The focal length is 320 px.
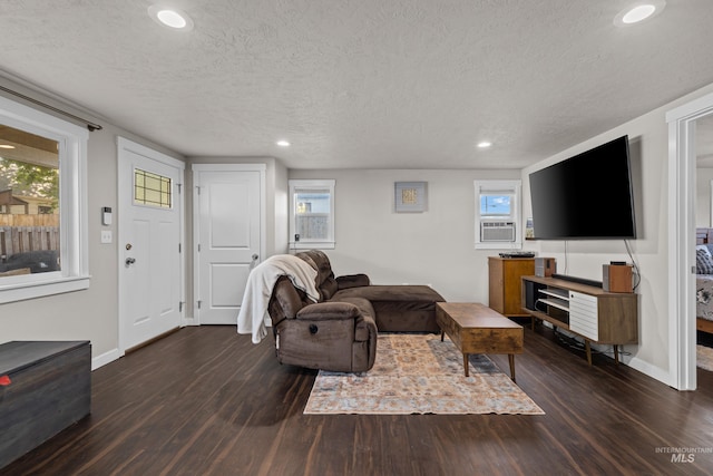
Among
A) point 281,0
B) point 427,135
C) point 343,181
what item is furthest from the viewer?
point 343,181

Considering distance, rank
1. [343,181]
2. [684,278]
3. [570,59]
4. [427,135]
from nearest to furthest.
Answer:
[570,59], [684,278], [427,135], [343,181]

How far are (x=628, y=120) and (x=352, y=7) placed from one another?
2.99 m

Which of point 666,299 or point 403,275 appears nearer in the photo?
point 666,299

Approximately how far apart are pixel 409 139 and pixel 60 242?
3416mm

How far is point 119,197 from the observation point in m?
3.27

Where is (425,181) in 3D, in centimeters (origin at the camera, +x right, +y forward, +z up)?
(110, 521, 91)

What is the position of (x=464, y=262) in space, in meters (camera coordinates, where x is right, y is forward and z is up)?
(1.73, 5.20, -0.39)

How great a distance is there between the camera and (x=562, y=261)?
4.12m

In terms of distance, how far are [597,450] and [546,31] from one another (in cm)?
230

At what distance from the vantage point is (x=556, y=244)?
4.25 m

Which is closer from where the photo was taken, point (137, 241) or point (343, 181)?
point (137, 241)

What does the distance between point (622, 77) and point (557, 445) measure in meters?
2.40

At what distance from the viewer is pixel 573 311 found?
3193 millimetres

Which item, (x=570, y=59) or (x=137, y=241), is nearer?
(x=570, y=59)

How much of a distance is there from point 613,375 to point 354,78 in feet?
10.7

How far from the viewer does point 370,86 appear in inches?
91.6

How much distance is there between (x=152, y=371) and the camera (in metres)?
2.90

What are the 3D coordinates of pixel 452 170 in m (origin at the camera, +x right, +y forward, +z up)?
(1.54, 5.19, 1.09)

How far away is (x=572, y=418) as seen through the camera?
2.13 metres

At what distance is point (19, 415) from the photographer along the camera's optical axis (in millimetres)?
1727

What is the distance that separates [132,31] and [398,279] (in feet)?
14.2

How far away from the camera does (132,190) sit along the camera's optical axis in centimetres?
346
